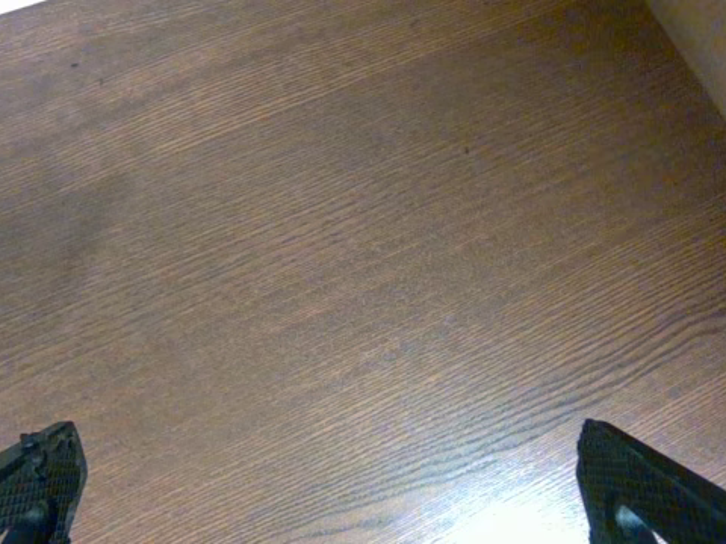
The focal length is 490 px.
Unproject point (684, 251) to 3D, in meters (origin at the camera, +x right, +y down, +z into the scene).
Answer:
(0.230, -0.015, 0.373)

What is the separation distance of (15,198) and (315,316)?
0.690 feet

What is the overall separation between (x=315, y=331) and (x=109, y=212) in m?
0.16

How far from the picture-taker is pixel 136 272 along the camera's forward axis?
30.2cm

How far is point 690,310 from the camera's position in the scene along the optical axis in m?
0.36

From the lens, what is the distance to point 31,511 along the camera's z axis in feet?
0.26

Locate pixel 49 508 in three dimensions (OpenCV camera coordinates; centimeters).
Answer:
(-5.5, 4.2, 8.1)

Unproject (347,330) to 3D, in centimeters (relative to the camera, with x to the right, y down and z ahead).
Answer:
(-1.1, 3.7, 31.7)

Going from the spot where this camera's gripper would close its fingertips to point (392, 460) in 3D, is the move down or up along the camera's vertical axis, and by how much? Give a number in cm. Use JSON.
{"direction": "down", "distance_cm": 8.1}

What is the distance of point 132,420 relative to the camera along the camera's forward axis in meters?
0.28

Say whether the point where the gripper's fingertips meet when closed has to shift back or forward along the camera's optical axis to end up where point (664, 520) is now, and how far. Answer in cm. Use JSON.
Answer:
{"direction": "back", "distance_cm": 2.3}

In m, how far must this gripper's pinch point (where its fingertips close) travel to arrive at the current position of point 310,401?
0.21

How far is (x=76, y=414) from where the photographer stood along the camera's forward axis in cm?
27.7

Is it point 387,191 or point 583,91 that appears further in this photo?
point 583,91

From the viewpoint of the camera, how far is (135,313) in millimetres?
296

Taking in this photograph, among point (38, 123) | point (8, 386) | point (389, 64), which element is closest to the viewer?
point (8, 386)

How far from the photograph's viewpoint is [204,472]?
0.28 m

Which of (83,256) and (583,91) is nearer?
(83,256)

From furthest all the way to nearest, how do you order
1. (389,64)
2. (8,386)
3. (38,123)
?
(389,64) → (38,123) → (8,386)

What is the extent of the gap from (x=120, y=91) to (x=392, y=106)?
19.3 cm

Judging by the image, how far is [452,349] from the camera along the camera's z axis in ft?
1.07

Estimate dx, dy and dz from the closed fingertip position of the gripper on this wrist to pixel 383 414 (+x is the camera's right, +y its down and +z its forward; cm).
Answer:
(2.1, 5.5, 21.4)

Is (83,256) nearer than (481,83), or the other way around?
(83,256)

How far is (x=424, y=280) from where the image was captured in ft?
1.09

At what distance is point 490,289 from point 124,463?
0.837 ft

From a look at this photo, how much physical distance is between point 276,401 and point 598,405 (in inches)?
8.28

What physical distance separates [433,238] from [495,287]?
5.3 centimetres
